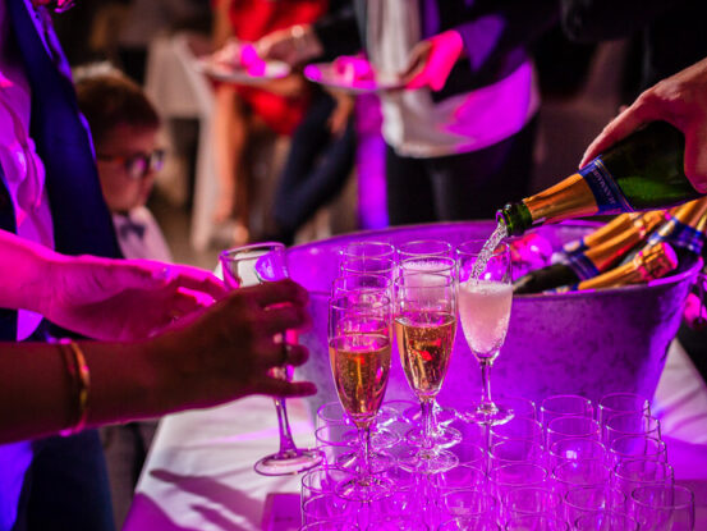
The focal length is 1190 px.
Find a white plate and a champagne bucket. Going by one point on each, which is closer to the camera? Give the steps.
White plate: at (352, 83), depth ≈ 219.5 cm
Champagne bucket: at (535, 333), depth ≈ 126.1 cm
Compare the depths: 126.1 < 219.5
Closer to the camera: champagne bucket
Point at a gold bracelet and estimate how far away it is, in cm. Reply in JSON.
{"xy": [77, 383], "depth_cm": 94.3}
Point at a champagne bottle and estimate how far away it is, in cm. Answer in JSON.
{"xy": [656, 170], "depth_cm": 121.1}
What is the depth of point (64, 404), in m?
0.941
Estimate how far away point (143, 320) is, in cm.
124.9
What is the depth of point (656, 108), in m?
1.164
